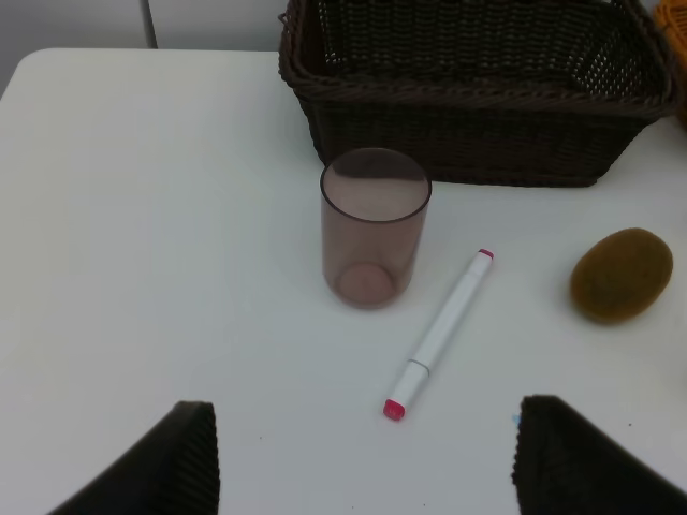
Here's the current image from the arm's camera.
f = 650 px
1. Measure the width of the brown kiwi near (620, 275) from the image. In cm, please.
Around 7.6 cm, I'd say.
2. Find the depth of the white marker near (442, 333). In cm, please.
I'd estimate 45.2 cm.
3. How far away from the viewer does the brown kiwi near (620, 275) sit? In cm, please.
Close to 45.9 cm.
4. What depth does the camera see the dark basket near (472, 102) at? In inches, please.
That's 18.9 in.
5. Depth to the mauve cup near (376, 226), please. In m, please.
Close to 0.395 m.
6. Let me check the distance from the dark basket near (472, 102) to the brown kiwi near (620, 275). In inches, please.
Around 6.4 in.
